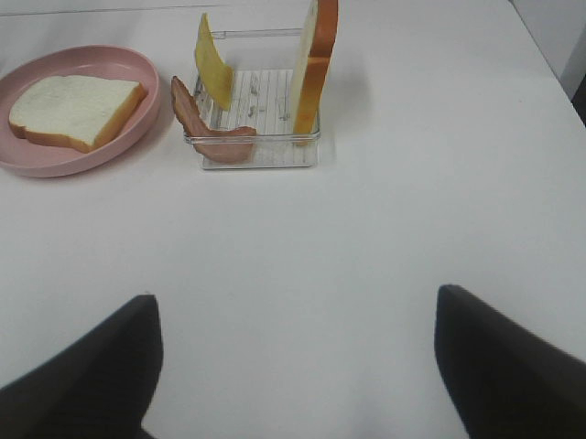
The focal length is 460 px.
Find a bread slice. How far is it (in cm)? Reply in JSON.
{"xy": [78, 112], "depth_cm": 50.5}
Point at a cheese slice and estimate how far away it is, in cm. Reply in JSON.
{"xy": [216, 73], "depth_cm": 53.2}
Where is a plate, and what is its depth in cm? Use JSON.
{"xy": [23, 157], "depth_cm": 49.2}
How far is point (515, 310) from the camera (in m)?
0.362
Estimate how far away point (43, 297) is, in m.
0.393
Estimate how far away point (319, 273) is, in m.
0.393
